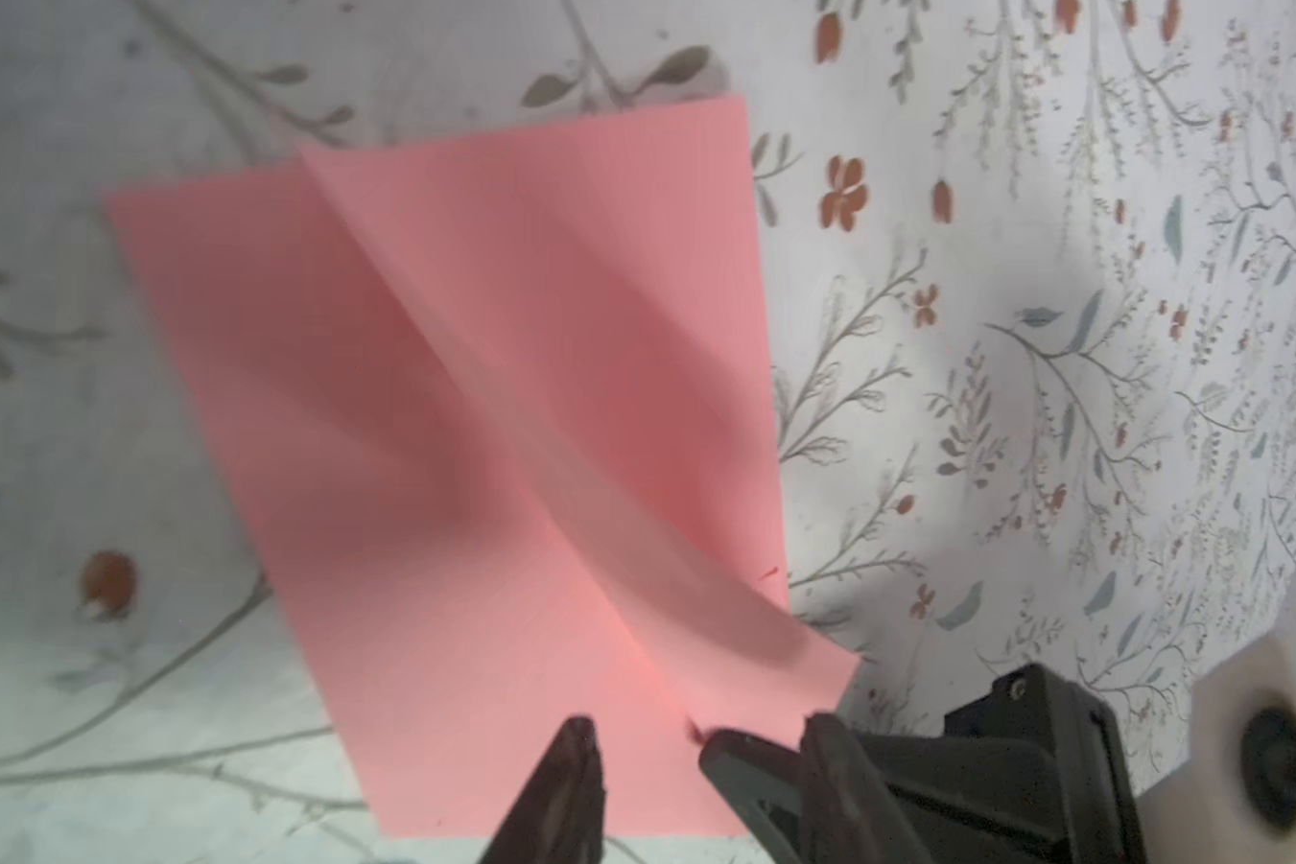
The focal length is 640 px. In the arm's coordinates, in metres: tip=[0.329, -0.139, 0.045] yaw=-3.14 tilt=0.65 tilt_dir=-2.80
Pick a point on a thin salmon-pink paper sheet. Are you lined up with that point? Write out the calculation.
Thin salmon-pink paper sheet: at (464, 327)
Going straight down, the gripper lands at: (575, 610)
Offset right in the image ≈ -0.017 m
Offset up in the image ≈ 0.055 m
Image right, in the arm's axes = (cos(yaw), sin(yaw)) = (cos(-3.14), sin(-3.14)) = (-1.000, -0.002)
Image up, in the arm's axes = (-sin(yaw), cos(yaw)) = (0.002, -1.000)
Move = offset right * image right + offset up * image up = -0.017 * (-1.000, -0.002) + 0.055 * (0.002, -1.000) = (0.017, -0.055) m
Target = tip + move = (0.329, -0.139) + (0.017, -0.055) = (0.346, -0.194) m
Distance to move = sqrt(0.017^2 + (-0.055)^2) = 0.058 m
Lined up (within 0.02 m)? 0.058 >= 0.02, so no
